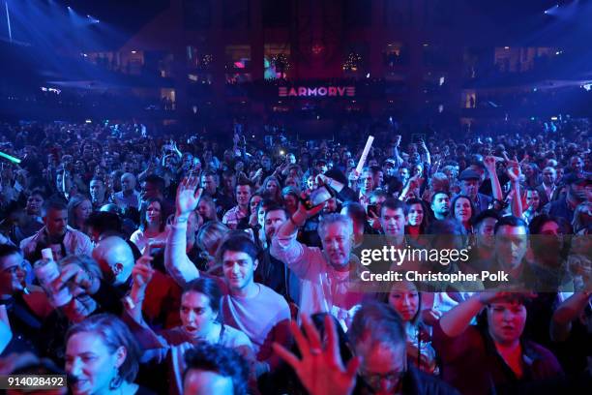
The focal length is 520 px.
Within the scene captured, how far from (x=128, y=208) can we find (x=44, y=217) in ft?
5.02

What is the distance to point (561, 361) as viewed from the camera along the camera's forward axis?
2699 millimetres

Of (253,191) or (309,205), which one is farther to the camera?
(253,191)

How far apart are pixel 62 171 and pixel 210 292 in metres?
5.89

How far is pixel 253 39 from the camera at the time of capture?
93.0ft

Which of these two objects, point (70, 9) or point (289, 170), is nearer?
point (289, 170)

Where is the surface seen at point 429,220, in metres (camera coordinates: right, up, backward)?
(1.27, -0.22, -4.93)

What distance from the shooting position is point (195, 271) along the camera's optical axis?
326cm

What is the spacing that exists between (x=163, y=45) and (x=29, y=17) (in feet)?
22.8

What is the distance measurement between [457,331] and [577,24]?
1186 inches

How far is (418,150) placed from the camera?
1351cm

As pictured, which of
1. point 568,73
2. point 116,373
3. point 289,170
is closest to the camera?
point 116,373

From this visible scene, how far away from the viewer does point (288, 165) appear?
8266 millimetres

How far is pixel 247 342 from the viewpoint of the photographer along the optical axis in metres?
2.74

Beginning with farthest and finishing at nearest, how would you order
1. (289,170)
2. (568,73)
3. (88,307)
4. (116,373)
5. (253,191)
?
(568,73) → (289,170) → (253,191) → (88,307) → (116,373)

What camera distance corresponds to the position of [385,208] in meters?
4.20

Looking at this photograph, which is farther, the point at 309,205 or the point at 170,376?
the point at 309,205

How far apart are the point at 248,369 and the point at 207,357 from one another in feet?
0.70

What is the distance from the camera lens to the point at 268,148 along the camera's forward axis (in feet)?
48.8

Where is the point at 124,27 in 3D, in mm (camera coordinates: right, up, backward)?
(-10021, 9908, -30266)

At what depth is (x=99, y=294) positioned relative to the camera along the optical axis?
292 cm

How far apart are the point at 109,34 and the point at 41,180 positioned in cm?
2595

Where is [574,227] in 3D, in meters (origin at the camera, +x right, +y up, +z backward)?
(2.29, -0.25, -4.28)
